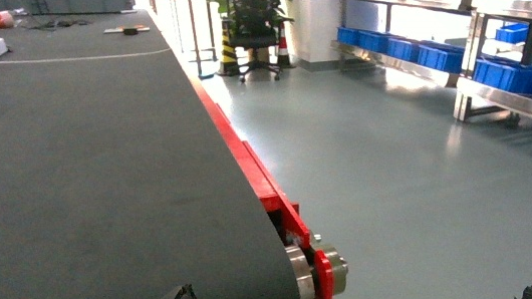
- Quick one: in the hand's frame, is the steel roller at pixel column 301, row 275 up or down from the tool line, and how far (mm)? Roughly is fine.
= 235 down
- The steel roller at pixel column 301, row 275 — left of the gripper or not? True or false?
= true
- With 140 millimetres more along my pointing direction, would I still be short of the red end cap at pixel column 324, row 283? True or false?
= true
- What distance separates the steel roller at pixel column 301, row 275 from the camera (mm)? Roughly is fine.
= 469
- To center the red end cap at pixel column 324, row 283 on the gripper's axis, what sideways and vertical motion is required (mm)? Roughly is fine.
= 5 to the left, then 242 down
